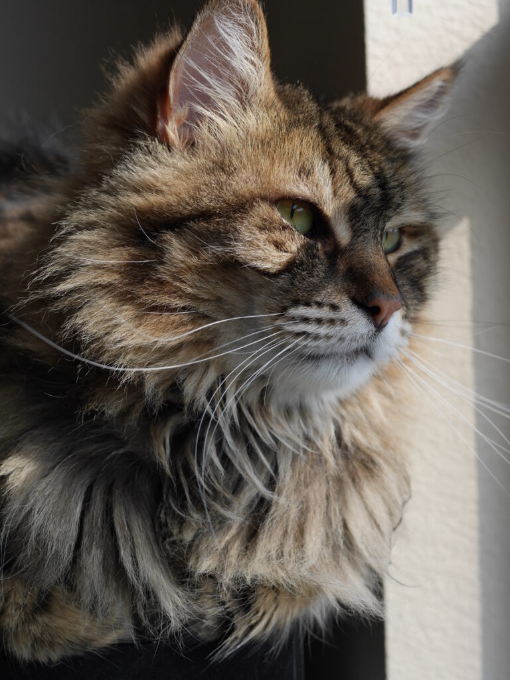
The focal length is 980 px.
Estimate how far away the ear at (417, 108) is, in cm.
43.7
